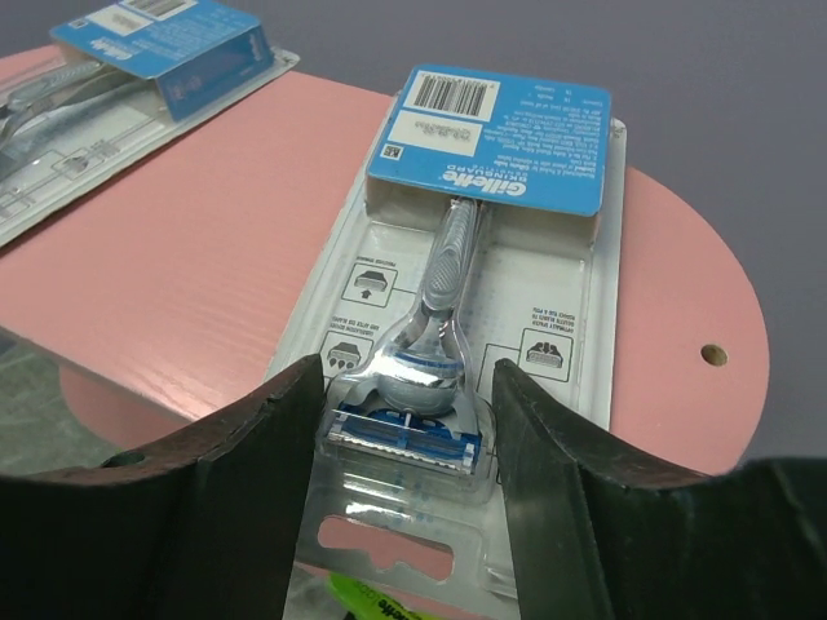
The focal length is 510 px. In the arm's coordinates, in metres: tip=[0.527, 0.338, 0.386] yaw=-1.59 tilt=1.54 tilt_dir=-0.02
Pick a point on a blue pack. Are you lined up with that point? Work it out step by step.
Blue pack: pixel (518, 141)
Where the gripper would land, going straight down: (405, 370)
Error right in the picture ≈ 0.039 m
Error up in the picture ≈ 0.082 m
Picture right, in the arm's axes = (cos(yaw), sin(yaw)) = (cos(-1.59), sin(-1.59)) = (-0.019, -1.000)
Picture up, in the arm's axes = (-sin(yaw), cos(yaw)) = (1.000, -0.019)
Move = error right · picture right + error up · picture up = 0.039 · (-0.019, -1.000) + 0.082 · (1.000, -0.019) = (0.081, -0.041) m
Target = tip + move = (0.527, 0.338) + (0.081, -0.041) = (0.608, 0.297) m
Length of the move = √(0.081² + (-0.041)²) = 0.091 m
Lined up (within 0.02 m)? 0.091 ≥ 0.02, so no
